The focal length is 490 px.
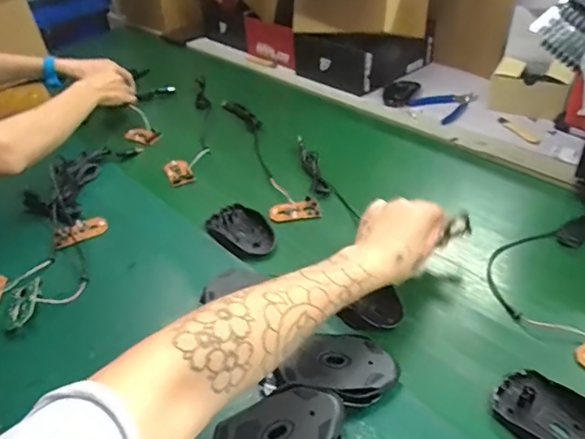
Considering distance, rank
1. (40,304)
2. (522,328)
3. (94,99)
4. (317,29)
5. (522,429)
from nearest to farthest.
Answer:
1. (522,429)
2. (522,328)
3. (40,304)
4. (94,99)
5. (317,29)

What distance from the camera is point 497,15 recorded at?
35.82 inches

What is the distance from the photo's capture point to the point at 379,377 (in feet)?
1.433

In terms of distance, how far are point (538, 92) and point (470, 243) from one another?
1.270 feet

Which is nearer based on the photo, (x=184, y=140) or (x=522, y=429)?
(x=522, y=429)

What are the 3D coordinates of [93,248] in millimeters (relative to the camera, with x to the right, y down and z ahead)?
(-268, 39, 663)

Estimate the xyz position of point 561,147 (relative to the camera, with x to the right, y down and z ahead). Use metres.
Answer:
(0.417, -0.111, 0.763)

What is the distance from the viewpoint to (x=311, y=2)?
96.7 centimetres

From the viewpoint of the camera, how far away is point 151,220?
666mm

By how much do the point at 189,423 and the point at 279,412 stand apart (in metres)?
0.122

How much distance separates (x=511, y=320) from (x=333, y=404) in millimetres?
223

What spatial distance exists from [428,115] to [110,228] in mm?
566

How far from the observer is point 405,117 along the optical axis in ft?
2.906

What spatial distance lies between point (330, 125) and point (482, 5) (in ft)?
1.196

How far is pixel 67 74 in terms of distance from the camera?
1.005 meters

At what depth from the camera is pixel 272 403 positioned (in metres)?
0.421

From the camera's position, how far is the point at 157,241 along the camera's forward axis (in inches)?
25.63

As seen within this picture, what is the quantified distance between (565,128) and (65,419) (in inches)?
33.31

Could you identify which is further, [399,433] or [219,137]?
[219,137]

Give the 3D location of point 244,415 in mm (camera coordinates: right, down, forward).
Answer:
(-40, 167, 419)

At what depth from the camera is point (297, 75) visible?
42.37 inches

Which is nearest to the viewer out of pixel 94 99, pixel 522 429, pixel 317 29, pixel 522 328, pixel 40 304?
pixel 522 429

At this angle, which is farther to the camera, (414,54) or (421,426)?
(414,54)
